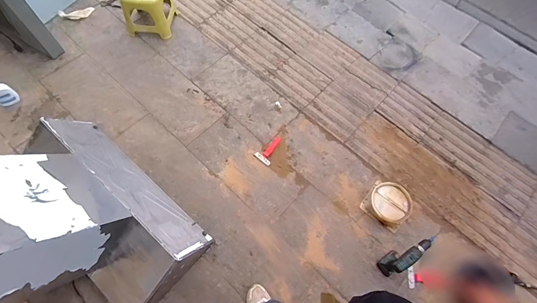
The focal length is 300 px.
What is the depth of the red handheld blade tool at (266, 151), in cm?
154.1
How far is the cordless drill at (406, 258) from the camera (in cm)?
128.5
